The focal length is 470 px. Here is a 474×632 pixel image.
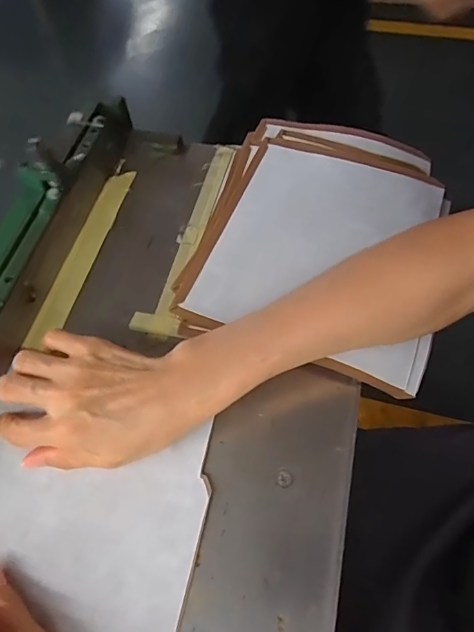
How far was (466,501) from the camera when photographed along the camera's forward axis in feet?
1.511

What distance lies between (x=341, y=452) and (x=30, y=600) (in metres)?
0.217

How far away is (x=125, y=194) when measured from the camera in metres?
0.467

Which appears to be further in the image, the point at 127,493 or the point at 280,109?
the point at 280,109

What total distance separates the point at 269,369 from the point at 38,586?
197 millimetres

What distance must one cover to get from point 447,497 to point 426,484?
0.071ft

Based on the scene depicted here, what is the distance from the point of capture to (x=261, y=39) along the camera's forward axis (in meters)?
0.952

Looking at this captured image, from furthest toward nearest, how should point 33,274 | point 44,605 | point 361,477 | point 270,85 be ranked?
point 270,85
point 361,477
point 33,274
point 44,605

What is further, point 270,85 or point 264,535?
point 270,85

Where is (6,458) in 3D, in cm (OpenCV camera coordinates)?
(-16.2, 10.1, 33.0)

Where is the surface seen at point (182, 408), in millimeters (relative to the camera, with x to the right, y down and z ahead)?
(-35, 60, 305)

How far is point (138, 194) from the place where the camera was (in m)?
0.465

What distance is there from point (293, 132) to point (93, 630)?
0.446m

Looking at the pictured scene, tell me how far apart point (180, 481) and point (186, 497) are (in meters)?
0.011

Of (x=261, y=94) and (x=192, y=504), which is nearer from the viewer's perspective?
(x=192, y=504)

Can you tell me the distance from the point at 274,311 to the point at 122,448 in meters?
0.135

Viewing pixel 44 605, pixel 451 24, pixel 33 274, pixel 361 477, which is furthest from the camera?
pixel 451 24

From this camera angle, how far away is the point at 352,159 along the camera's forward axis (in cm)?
45.4

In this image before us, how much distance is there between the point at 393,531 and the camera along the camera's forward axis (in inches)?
17.95

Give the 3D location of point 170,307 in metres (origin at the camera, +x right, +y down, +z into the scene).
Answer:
(-0.054, -0.007, 0.379)

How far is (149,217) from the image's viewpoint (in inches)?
17.77

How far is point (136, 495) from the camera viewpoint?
31.5cm

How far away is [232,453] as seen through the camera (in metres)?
0.327
